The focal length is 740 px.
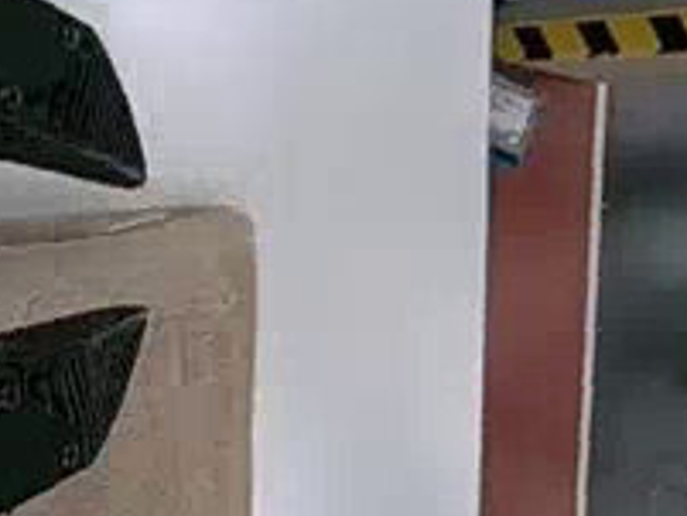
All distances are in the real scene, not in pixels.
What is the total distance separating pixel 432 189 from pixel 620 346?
317.0 cm

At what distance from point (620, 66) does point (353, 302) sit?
2066mm

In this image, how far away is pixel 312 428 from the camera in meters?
0.388

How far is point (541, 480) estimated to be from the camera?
281.8 cm

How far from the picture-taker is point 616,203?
10.306 feet

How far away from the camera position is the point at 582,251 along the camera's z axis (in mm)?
2881

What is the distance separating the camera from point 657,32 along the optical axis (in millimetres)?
1802

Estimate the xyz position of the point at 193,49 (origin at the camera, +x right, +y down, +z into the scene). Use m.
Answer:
(-0.062, -0.087, 0.313)

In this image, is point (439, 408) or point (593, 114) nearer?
point (439, 408)

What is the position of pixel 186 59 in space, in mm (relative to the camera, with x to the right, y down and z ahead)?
(-65, -82, 312)

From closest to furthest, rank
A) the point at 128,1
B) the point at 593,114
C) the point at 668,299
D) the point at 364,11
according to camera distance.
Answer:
1. the point at 128,1
2. the point at 364,11
3. the point at 593,114
4. the point at 668,299

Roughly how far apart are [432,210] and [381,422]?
0.129m

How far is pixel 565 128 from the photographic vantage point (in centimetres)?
262.5

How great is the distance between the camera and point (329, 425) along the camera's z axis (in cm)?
39.8

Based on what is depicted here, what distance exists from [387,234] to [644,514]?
13.322 feet

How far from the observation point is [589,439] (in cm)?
315.1

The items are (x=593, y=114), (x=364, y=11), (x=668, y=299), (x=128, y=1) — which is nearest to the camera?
(x=128, y=1)

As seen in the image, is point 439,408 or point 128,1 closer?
point 128,1

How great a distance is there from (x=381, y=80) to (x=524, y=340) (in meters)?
2.285

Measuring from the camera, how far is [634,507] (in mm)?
3726

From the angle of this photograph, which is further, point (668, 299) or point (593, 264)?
point (668, 299)

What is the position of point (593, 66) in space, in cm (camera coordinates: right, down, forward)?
(76.5, -58.6, 220.3)

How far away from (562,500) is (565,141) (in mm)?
1465
